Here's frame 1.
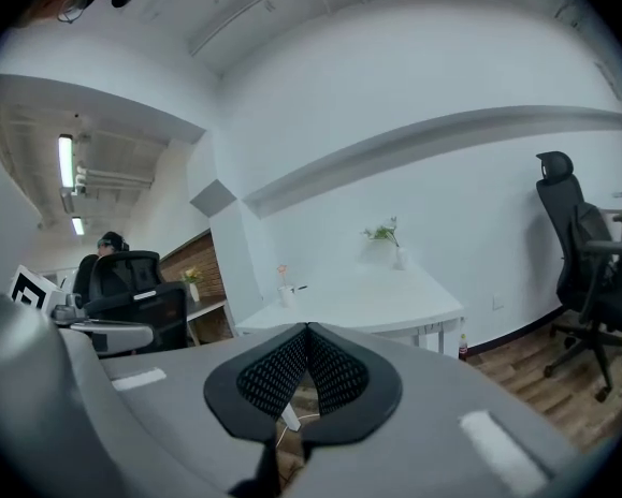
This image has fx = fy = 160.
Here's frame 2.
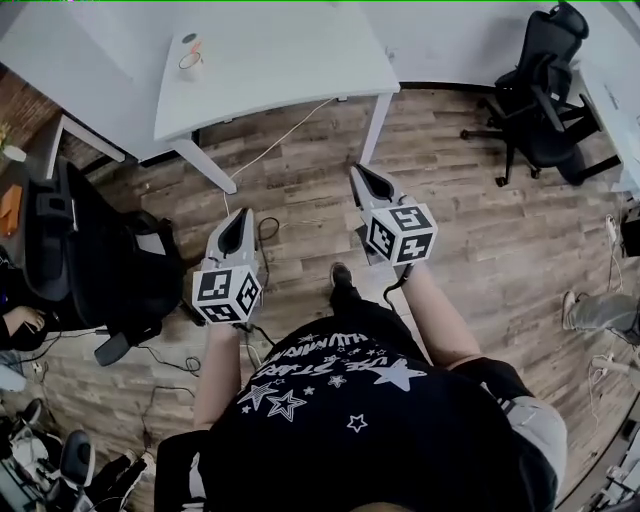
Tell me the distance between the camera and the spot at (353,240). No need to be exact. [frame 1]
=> 39 inches
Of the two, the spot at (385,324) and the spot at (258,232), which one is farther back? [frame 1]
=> The spot at (258,232)
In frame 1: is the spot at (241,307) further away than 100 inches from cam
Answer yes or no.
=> No
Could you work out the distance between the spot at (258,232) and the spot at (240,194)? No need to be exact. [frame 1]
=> 12 inches
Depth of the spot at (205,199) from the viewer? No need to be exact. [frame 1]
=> 43 inches
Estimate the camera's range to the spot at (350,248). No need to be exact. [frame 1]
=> 39 inches
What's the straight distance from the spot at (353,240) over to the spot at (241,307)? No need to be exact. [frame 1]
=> 39 inches
